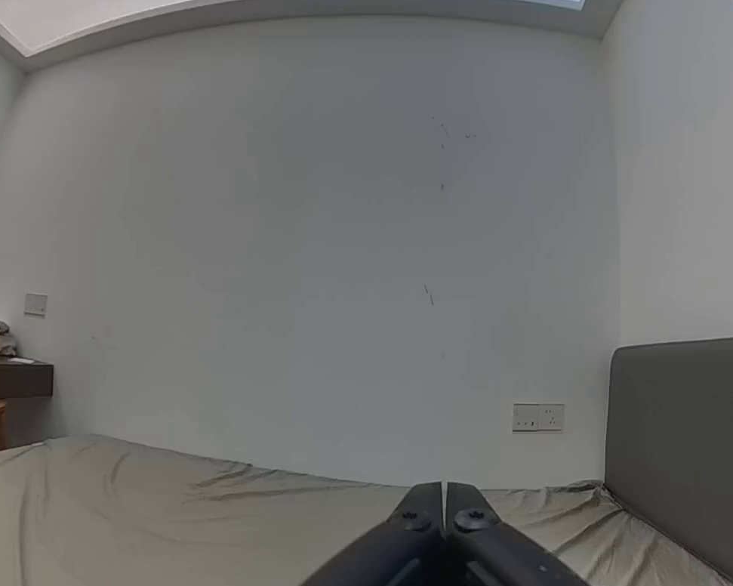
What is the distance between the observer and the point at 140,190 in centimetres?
167.0

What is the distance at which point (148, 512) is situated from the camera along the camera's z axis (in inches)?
35.93

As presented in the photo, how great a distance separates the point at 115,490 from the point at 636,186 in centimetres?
189.0

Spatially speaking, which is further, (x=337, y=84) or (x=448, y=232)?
(x=337, y=84)

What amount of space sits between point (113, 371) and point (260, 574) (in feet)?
3.953

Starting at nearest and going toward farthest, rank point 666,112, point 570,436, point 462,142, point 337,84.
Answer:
point 666,112 < point 570,436 < point 462,142 < point 337,84

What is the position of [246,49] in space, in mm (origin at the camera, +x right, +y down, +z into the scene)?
(-584, -1081, 1713)

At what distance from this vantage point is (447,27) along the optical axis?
1.606m

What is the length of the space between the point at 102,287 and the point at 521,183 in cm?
173.3

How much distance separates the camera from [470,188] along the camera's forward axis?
58.11 inches

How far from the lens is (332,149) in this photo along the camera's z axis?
157.0 centimetres

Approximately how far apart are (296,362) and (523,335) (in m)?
0.783

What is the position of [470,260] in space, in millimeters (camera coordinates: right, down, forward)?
(355, -114, 1435)

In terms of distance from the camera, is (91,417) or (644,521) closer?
(644,521)

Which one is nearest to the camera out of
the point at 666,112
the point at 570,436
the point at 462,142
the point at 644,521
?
the point at 644,521

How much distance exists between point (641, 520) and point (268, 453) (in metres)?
1.215

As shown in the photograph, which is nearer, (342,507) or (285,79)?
(342,507)

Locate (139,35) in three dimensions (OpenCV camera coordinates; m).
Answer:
(-1.234, -1.296, 1.788)

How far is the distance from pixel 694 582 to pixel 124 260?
6.838 ft

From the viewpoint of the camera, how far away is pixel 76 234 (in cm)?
169.4

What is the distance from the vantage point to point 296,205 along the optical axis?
5.096 ft

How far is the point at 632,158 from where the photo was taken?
1263 millimetres

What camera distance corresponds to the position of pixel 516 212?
1.439m
